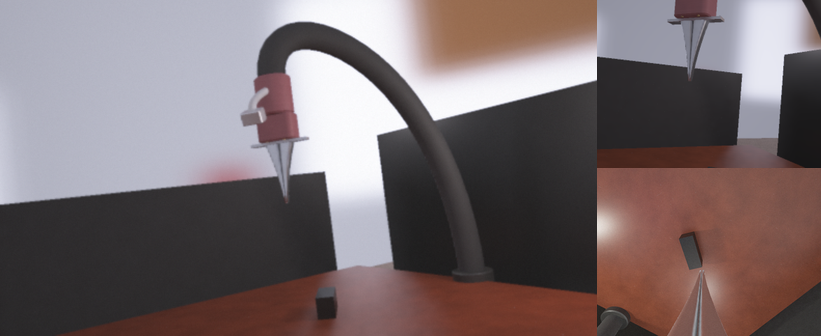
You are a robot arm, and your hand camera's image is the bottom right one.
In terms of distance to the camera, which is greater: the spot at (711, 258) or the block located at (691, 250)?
the spot at (711, 258)

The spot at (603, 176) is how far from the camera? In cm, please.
33.2 cm

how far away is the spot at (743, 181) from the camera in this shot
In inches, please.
13.3 in

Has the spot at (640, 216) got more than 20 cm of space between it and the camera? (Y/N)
Y

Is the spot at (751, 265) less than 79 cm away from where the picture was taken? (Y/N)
Y

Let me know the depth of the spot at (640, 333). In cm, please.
64.4 cm

